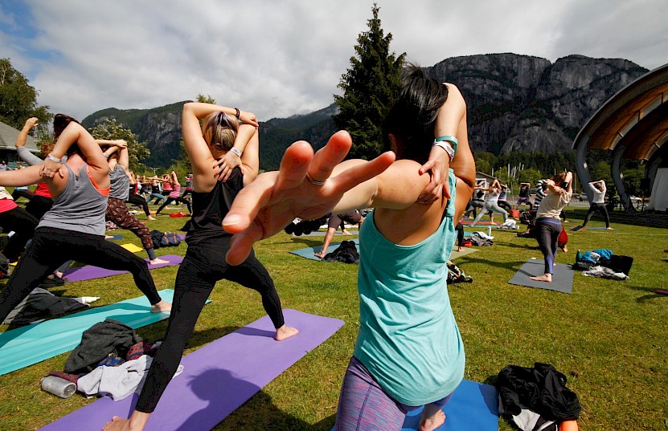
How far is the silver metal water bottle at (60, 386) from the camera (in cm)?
299.2
